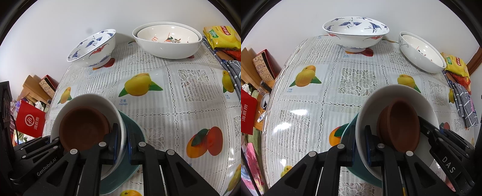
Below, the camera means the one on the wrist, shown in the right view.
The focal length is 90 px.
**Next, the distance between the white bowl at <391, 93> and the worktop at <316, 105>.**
13.6 centimeters

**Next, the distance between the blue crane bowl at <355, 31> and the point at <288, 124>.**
33.4 centimeters

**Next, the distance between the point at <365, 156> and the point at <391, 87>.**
8.6 centimeters

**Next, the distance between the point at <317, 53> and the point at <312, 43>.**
8.4 centimeters

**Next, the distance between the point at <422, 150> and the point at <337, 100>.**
17.5 centimeters

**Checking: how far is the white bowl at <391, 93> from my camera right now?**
11.8 centimeters

